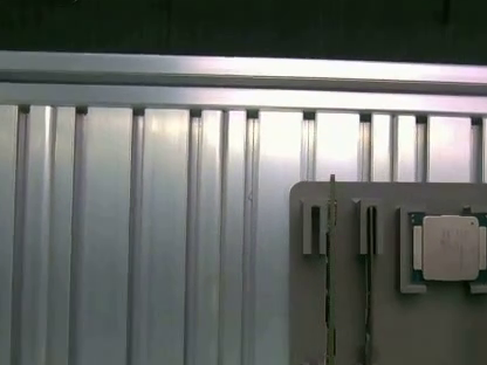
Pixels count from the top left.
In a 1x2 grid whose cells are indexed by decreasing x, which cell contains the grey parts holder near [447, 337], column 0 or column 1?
column 0
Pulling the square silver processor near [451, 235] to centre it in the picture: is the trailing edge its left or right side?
right
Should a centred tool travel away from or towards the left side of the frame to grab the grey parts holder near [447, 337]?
away from
